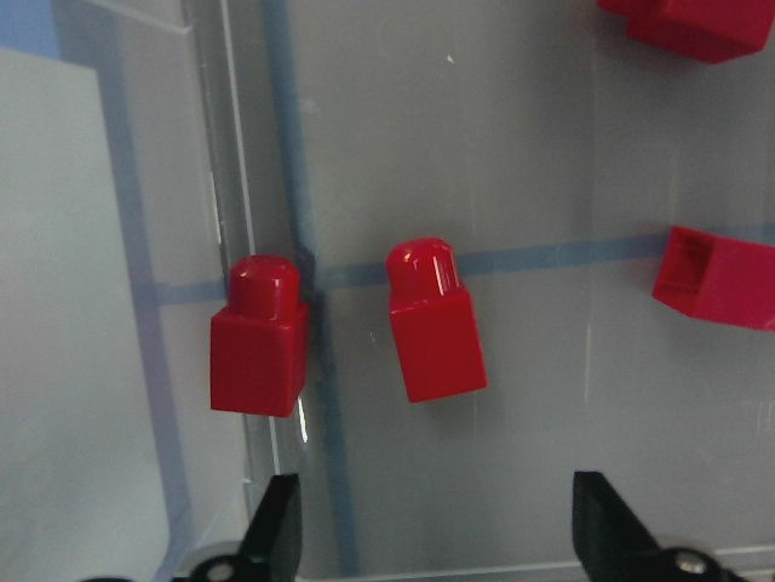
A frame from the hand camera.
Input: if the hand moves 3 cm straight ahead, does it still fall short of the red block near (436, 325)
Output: Yes.
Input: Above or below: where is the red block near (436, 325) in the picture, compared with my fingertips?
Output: Above.
